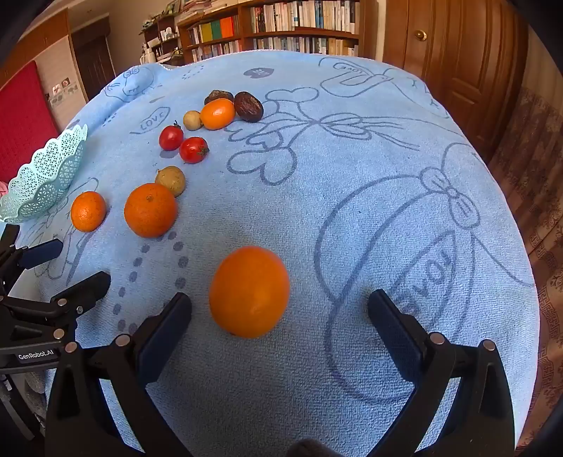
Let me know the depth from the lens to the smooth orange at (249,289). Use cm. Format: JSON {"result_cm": 8.6}
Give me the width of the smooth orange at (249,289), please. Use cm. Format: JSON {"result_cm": 3.5}
